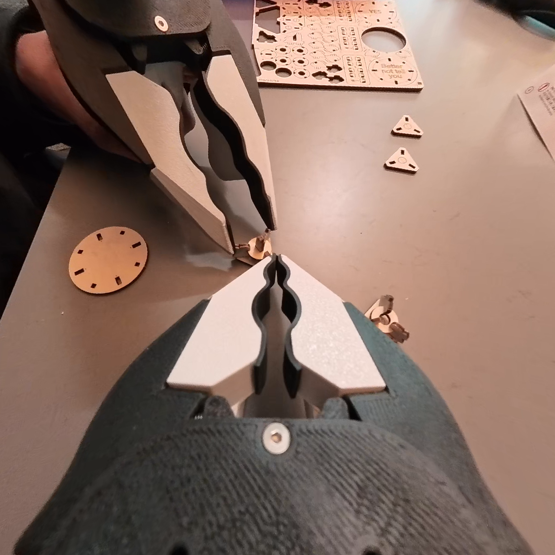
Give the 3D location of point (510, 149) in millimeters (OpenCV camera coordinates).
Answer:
(224, -123, 224)

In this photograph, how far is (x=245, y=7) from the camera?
0.300m

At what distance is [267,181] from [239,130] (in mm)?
32

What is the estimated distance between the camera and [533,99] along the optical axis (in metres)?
0.241

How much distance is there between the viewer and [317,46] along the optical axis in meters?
0.269

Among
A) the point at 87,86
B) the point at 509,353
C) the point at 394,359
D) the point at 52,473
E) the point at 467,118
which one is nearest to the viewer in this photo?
the point at 394,359

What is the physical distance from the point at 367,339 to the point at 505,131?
0.300m

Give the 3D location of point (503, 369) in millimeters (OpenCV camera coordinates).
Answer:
(146, 60, 150)

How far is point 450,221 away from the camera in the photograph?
7.54 inches

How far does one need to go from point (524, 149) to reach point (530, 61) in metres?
0.159

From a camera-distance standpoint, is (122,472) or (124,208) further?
(124,208)

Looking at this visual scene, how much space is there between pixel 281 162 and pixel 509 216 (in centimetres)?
19.8

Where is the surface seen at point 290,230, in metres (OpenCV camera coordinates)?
(0.010, -0.037, 0.184)

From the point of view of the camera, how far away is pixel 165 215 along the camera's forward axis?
7.26 inches

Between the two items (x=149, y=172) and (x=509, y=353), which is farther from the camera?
(x=509, y=353)

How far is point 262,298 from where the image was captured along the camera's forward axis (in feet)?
0.332

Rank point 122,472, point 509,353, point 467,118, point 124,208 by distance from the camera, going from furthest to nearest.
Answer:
1. point 467,118
2. point 124,208
3. point 509,353
4. point 122,472

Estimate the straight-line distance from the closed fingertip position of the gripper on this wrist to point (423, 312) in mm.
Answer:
110

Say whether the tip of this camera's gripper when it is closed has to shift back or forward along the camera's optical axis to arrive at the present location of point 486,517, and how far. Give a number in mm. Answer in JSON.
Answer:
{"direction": "back", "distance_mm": 110}

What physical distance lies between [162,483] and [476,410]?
178mm

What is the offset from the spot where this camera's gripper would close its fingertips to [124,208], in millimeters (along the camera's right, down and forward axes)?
(-122, -40, 33)

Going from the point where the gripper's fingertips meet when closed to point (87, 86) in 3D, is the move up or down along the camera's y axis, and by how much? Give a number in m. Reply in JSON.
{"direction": "up", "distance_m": 0.068}

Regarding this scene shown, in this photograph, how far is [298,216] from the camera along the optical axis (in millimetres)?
189

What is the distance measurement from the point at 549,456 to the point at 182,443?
207 millimetres

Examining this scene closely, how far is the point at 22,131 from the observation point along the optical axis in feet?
0.602

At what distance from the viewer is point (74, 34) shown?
0.097 m

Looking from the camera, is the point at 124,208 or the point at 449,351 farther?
the point at 124,208
